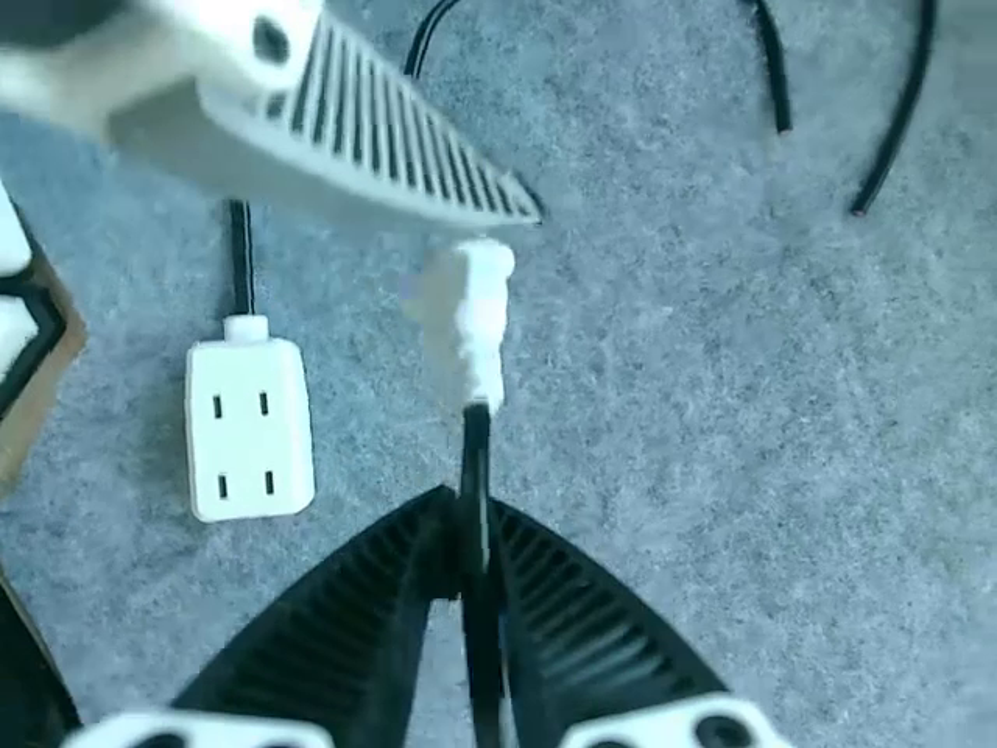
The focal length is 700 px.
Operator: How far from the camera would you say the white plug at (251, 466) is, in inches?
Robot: 7in
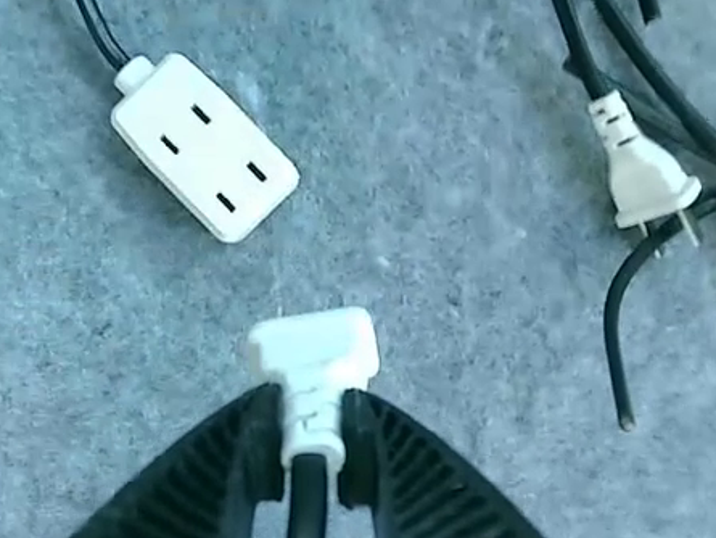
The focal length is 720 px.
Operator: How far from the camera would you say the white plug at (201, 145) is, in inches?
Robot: 8in
